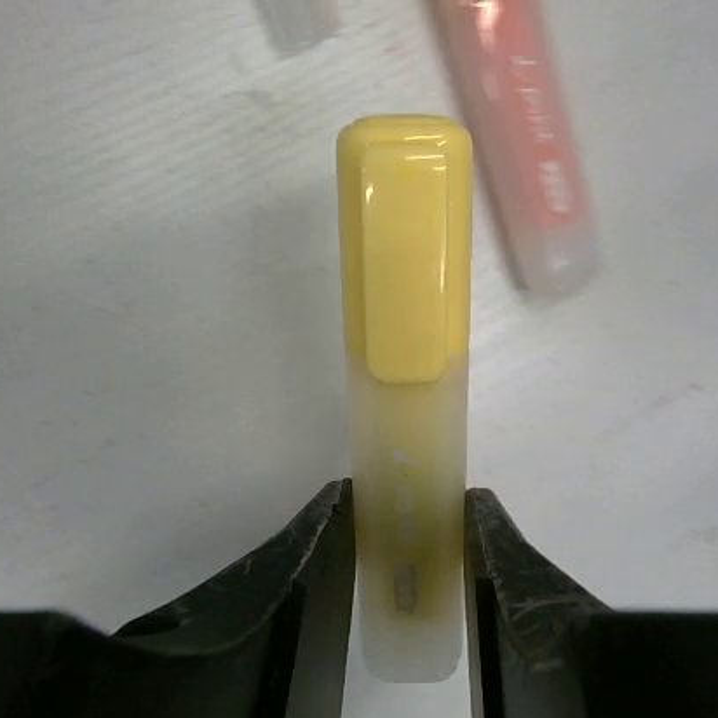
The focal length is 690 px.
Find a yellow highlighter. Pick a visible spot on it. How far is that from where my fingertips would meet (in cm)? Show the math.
Where the fingertips would meet: pixel (411, 502), depth ≈ 14.9 cm
Yellow highlighter: pixel (405, 166), depth ≈ 11.3 cm
Forward = object depth − fingertip depth = 11.3 − 14.9 = -3.6 cm
Right of the fingertips ≈ 0.0 cm
Down from the fingertips ≈ -5.9 cm
Distance = √(forward² + right² + down²) = √((-3.6)² + 0.0² + (-5.9)²) = 6.9 cm
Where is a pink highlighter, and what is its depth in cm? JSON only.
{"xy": [502, 68], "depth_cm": 16.7}
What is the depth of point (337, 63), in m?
0.166
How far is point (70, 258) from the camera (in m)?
0.157
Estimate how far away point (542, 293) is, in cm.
20.1
